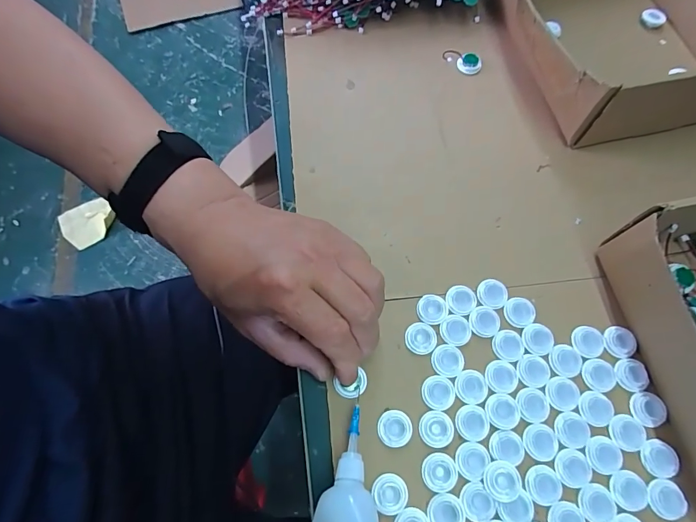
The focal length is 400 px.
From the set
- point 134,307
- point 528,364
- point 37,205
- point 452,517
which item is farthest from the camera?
point 37,205

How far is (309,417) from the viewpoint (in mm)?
277

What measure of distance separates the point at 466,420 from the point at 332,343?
11.0 centimetres

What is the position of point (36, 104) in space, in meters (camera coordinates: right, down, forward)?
(-0.206, -0.104, 0.265)

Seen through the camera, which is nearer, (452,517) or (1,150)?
(452,517)

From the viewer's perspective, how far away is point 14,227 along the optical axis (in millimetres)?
1125

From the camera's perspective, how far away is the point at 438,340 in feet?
0.953

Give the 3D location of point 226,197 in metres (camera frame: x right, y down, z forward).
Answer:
(-0.086, -0.045, 0.282)

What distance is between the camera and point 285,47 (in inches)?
15.57

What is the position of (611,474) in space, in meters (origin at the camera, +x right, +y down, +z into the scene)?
(0.171, 0.139, 0.258)

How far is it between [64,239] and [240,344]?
3.083ft

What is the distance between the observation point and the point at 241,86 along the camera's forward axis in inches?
51.90

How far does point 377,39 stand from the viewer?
1.321 ft

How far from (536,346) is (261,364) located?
291 millimetres

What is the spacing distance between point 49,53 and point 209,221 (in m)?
0.157

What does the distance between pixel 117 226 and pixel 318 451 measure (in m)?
1.070

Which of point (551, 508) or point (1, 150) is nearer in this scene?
point (551, 508)

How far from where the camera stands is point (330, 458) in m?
0.265

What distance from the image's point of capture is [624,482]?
0.836 ft

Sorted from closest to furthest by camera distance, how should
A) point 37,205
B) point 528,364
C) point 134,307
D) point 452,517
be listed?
point 452,517 → point 528,364 → point 134,307 → point 37,205

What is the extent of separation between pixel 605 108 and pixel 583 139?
36 millimetres

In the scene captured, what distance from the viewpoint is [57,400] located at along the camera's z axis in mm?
305

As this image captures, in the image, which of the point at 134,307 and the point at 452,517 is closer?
the point at 452,517
